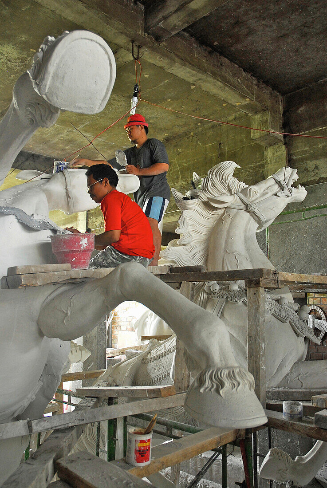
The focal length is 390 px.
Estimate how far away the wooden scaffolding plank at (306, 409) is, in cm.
228.1
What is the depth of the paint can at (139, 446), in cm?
160.1
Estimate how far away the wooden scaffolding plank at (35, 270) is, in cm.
144.8
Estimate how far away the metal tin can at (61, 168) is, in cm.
209.2
